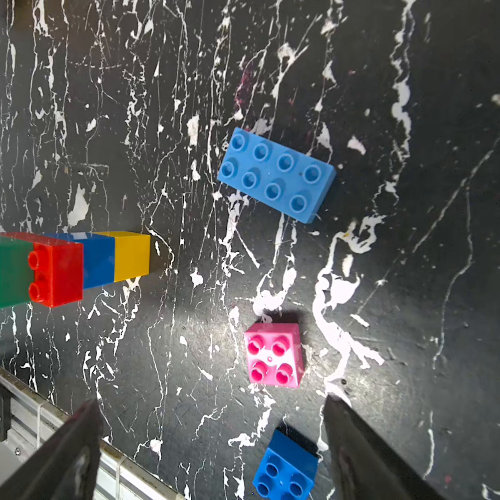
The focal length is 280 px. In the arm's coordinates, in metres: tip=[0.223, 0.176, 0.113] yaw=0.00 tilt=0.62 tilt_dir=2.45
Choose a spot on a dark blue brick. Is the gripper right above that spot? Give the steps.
Dark blue brick: at (286, 467)
Where the gripper would land: (284, 333)
Gap right in the image: about 0.003 m
Gap up in the image: about -0.081 m
Image right, in the arm's axes = (cos(yaw), sin(yaw)) = (cos(0.00), sin(0.00)) = (1.000, 0.000)
Image up, in the arm's axes = (-sin(yaw), cos(yaw)) = (0.000, 1.000)
Move = gap right * image right + gap up * image up = 0.003 * (1.000, 0.000) + (-0.081) * (0.000, 1.000) = (0.003, -0.081) m
Goal = tip + move = (0.223, 0.176) + (0.003, -0.081) = (0.226, 0.095) m
Distance to move = sqrt(0.003^2 + (-0.081)^2) = 0.081 m
Lined up (within 0.02 m)? 0.081 >= 0.02, so no
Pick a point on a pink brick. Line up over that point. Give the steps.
Pink brick: at (273, 355)
Where the gripper would land: (284, 333)
Gap right in the image: about -0.006 m
Gap up in the image: about -0.014 m
Image right, in the arm's axes = (cos(yaw), sin(yaw)) = (cos(0.00), sin(0.00)) = (1.000, 0.000)
Image up, in the arm's axes = (-sin(yaw), cos(yaw)) = (0.000, 1.000)
Move = gap right * image right + gap up * image up = -0.006 * (1.000, 0.000) + (-0.014) * (0.000, 1.000) = (-0.006, -0.014) m
Goal = tip + move = (0.223, 0.176) + (-0.006, -0.014) = (0.217, 0.162) m
Distance to move = sqrt((-0.006)^2 + (-0.014)^2) = 0.015 m
Lined up before the move (within 0.02 m)? 0.015 < 0.02, so yes
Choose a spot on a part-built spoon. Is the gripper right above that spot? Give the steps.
Part-built spoon: at (38, 267)
Where the gripper would land: (284, 333)
Gap right in the image: about -0.111 m
Gap up in the image: about 0.038 m
Image right, in the arm's axes = (cos(yaw), sin(yaw)) = (cos(0.00), sin(0.00)) = (1.000, 0.000)
Image up, in the arm's axes = (-sin(yaw), cos(yaw)) = (0.000, 1.000)
Move = gap right * image right + gap up * image up = -0.111 * (1.000, 0.000) + 0.038 * (0.000, 1.000) = (-0.111, 0.038) m
Goal = tip + move = (0.223, 0.176) + (-0.111, 0.038) = (0.112, 0.214) m
Distance to move = sqrt((-0.111)^2 + 0.038^2) = 0.117 m
Lined up (within 0.02 m)? 0.117 >= 0.02, so no
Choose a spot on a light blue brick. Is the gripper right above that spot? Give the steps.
Light blue brick: at (278, 176)
Where the gripper would land: (284, 333)
Gap right in the image: about -0.005 m
Gap up in the image: about 0.086 m
Image right, in the arm's axes = (cos(yaw), sin(yaw)) = (cos(0.00), sin(0.00)) = (1.000, 0.000)
Image up, in the arm's axes = (-sin(yaw), cos(yaw)) = (0.000, 1.000)
Move = gap right * image right + gap up * image up = -0.005 * (1.000, 0.000) + 0.086 * (0.000, 1.000) = (-0.005, 0.086) m
Goal = tip + move = (0.223, 0.176) + (-0.005, 0.086) = (0.218, 0.262) m
Distance to move = sqrt((-0.005)^2 + 0.086^2) = 0.086 m
Lined up (within 0.02 m)? 0.086 >= 0.02, so no
